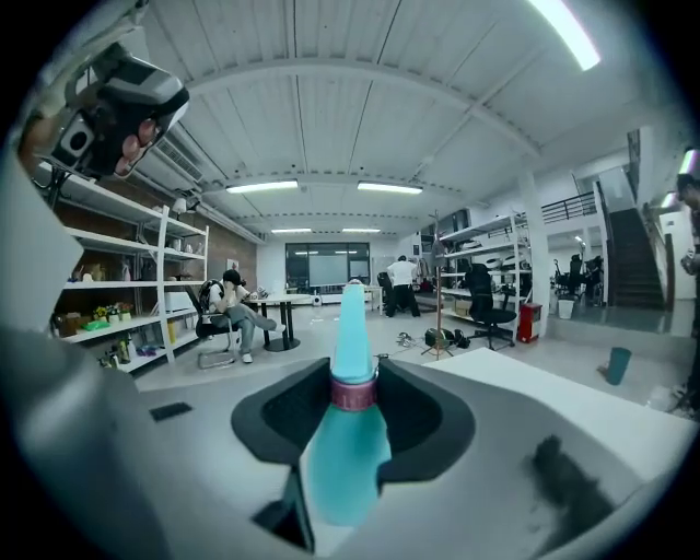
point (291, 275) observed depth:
6447 mm
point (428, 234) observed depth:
7061 mm
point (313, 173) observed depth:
2916 mm
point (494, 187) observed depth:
2685 mm
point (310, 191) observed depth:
3623 mm
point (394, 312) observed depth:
4471 mm
